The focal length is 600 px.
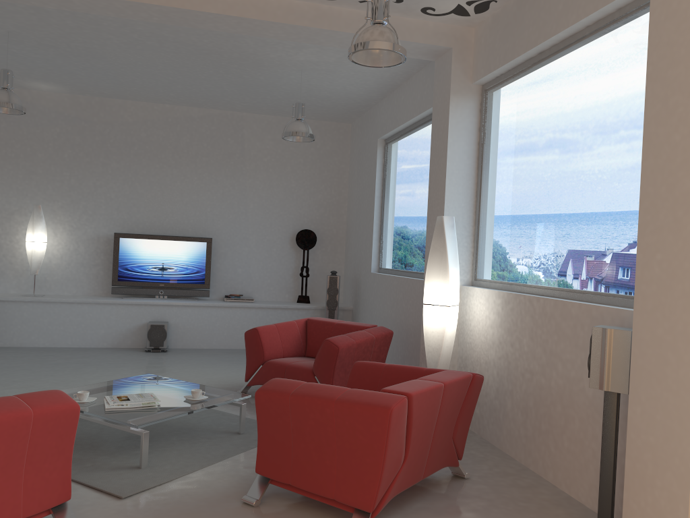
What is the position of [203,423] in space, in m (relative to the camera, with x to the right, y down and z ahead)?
(-1.13, 1.32, 4.80)

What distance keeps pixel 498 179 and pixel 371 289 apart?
330 centimetres

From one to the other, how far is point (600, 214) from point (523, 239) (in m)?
0.90

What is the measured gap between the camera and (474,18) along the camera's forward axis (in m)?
5.12

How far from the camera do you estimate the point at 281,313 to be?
28.5ft

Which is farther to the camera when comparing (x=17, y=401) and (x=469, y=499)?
(x=469, y=499)

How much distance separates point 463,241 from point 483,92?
52.9 inches

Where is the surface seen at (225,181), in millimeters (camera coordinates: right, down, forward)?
(-1810, -1168, 9044)

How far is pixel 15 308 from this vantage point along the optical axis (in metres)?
7.82

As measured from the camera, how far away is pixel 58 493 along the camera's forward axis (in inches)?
115

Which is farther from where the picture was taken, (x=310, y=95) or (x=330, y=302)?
(x=330, y=302)

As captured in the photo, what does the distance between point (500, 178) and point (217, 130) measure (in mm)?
5278

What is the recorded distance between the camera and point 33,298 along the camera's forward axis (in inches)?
308

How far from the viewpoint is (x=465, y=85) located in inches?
210

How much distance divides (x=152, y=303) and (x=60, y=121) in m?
2.93

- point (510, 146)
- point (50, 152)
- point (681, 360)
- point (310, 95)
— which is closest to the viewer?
point (681, 360)

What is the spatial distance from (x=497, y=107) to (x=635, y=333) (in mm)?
2733

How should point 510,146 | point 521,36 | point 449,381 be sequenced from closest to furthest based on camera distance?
1. point 449,381
2. point 521,36
3. point 510,146

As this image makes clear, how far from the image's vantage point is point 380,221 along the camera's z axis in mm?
8087

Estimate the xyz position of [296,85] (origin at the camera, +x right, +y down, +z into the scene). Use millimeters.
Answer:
(-603, -2164, 7482)

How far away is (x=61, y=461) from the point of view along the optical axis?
9.58 feet

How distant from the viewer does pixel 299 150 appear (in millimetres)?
9306

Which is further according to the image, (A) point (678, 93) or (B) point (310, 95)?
(B) point (310, 95)
